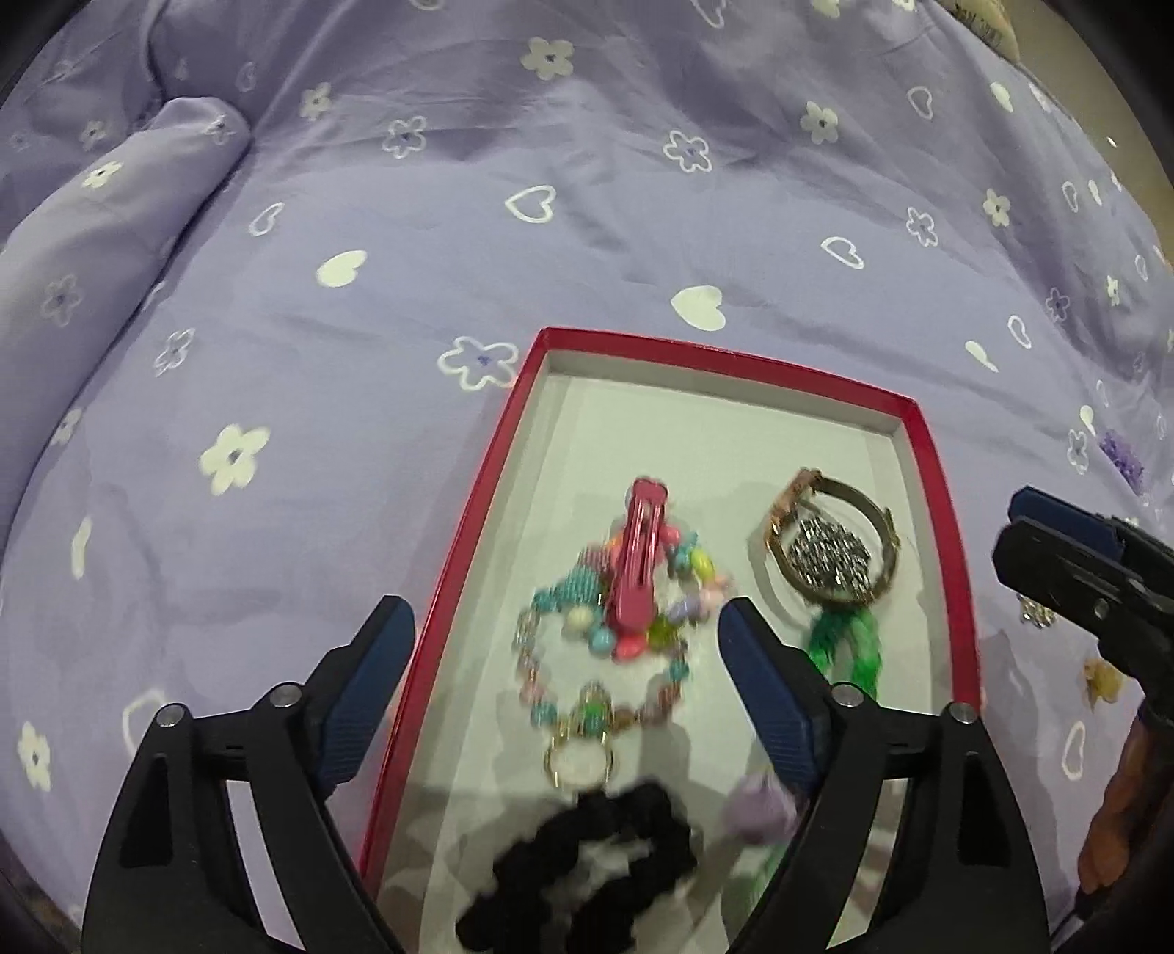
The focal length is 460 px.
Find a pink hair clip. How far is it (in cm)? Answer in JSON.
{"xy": [642, 565], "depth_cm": 16.0}
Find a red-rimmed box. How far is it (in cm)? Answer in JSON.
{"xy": [933, 472], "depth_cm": 17.1}
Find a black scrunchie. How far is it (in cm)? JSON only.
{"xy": [587, 865], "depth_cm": 10.6}
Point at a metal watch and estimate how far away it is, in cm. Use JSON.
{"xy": [829, 551], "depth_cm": 16.9}
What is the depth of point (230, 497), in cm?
18.0
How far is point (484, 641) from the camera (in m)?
0.157
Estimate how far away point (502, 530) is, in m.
0.182
